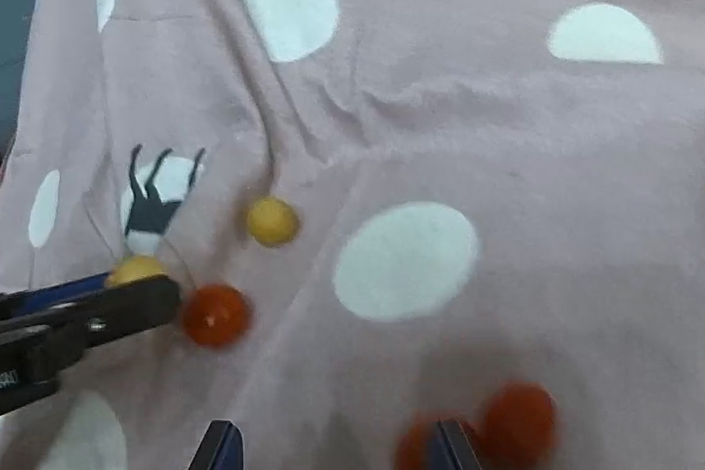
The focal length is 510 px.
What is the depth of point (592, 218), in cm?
19.4
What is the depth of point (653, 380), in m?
0.142
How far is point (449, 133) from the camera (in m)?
0.257
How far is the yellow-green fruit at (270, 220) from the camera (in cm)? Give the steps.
True size ≈ 2.8 cm
Edges: (253, 203), (290, 240)
Size in the image = √((290 - 253)² + (240 - 203)²) = 52 px
Depth = focal length × true size / size in the image = 510 × 2.8 / 52 = 27.5 cm
